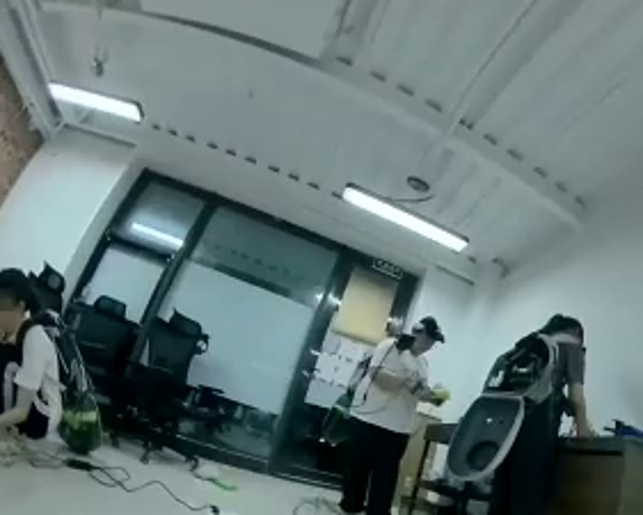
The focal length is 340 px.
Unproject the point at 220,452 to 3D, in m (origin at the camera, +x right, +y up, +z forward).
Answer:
(-1.057, -1.701, 3.052)

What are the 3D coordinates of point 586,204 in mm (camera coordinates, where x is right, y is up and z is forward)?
(2167, 621, 2483)

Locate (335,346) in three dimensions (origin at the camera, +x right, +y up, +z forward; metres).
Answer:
(0.115, -0.918, 3.659)

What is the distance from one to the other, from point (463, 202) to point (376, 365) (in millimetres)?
1907

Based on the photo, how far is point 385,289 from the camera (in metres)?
3.998

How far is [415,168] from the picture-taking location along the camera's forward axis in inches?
125.86

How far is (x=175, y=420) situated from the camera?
2.402 m

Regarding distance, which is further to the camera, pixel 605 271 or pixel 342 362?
pixel 342 362

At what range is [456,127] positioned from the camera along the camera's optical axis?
257.4 cm

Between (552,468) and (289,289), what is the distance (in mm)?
3216

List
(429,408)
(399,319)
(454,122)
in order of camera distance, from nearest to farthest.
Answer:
(454,122)
(429,408)
(399,319)

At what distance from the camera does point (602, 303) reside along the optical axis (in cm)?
179.3

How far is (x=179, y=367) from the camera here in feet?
9.446

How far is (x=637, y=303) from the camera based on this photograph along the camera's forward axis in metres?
1.495

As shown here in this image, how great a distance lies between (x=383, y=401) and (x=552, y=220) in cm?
227.1

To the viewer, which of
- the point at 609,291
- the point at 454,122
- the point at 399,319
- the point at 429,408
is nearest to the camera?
the point at 609,291

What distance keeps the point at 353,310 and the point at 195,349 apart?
1.644m

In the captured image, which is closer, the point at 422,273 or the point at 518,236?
the point at 518,236

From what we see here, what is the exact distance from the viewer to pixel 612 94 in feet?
5.858

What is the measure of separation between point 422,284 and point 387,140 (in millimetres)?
1582

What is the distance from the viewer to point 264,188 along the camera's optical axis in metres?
4.218

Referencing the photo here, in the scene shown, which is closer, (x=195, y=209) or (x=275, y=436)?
(x=275, y=436)

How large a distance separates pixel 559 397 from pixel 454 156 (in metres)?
2.257
